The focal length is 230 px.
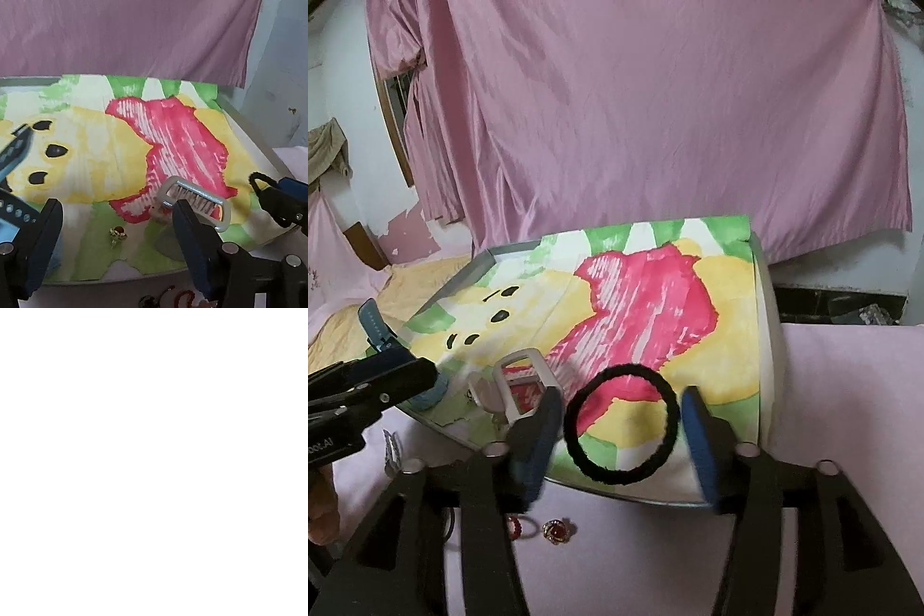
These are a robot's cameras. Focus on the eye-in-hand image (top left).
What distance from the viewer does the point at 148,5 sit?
0.76 meters

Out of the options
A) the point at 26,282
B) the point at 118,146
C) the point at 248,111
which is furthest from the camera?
the point at 248,111

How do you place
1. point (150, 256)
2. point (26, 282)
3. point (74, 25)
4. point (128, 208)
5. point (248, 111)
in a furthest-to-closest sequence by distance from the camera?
point (248, 111) > point (74, 25) > point (128, 208) > point (150, 256) > point (26, 282)

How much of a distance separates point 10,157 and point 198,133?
0.26m

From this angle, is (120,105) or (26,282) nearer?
(26,282)

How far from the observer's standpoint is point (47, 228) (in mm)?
83

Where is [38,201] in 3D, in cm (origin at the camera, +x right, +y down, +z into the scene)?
(-9.3, 4.0, 16.7)

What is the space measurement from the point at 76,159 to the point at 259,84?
1.38 meters

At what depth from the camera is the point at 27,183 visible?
175 mm

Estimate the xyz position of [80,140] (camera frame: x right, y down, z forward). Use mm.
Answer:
(-78, -15, 235)

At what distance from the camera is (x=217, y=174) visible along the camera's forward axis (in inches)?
9.96

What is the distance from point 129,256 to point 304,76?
1274 millimetres

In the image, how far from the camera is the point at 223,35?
0.94m

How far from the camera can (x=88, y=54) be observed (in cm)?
78.8

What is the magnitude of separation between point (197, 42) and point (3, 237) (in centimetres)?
100.1

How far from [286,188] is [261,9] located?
1.25 meters

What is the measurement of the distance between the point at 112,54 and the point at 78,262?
84.0 cm

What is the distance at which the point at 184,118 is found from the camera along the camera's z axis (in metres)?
0.31

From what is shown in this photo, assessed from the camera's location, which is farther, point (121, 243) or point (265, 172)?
point (265, 172)

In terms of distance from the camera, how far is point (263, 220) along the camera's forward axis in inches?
8.43

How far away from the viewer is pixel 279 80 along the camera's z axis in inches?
45.35

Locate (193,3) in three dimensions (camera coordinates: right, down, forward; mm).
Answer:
(189, -624, 801)

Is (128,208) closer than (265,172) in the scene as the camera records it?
Yes
